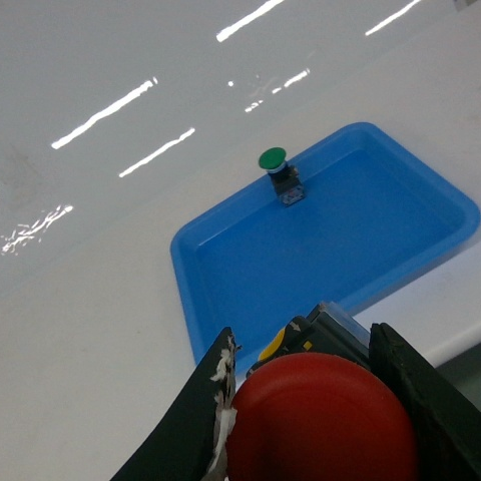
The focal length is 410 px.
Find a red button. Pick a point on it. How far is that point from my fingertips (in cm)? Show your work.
Where the fingertips would meet: at (304, 341), depth: about 10.0 cm
Red button: at (322, 421), depth: about 7.3 cm
Forward = object depth - fingertip depth = 7.3 - 10.0 = -2.7 cm
Right of the fingertips: about 0.1 cm
Down from the fingertips: about 0.9 cm
Straight-line distance = sqrt(forward^2 + right^2 + down^2) = sqrt((-2.7)^2 + 0.1^2 + 0.9^2) = 2.8 cm
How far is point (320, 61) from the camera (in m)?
0.701
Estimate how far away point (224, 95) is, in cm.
69.7
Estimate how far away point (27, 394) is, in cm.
55.7
